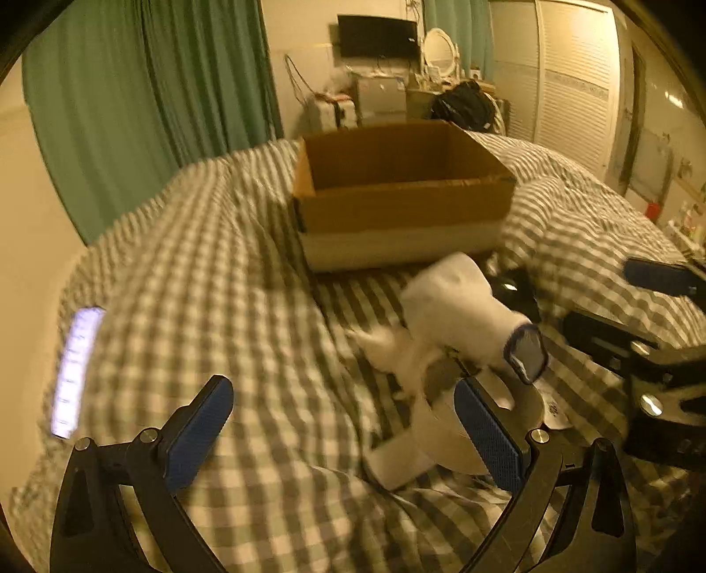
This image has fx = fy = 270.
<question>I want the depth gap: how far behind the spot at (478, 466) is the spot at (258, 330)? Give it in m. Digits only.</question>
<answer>0.092</answer>
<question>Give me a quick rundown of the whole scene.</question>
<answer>The view is of a bed with a checked cover in a bedroom, with an open cardboard box on it and a white cloth item with a dark-edged opening lying near a roll of tape. Black gripper fingers with dark blue pads are in the foreground, and another black mechanism shows at the right. Behind the bed are green curtains, a dark screen, a round mirror and white louvered doors.</answer>
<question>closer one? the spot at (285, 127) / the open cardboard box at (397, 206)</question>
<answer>open cardboard box at (397, 206)</answer>
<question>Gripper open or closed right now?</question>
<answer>The gripper is open, with its two fingers spread wide apart.</answer>
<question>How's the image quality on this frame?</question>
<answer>It's a bit soft and grainy, with warm indoor lighting and dark rounded corners from the lens.</answer>
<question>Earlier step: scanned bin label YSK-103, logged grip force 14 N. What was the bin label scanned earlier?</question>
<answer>The scanned bin label was YSK-103.</answer>
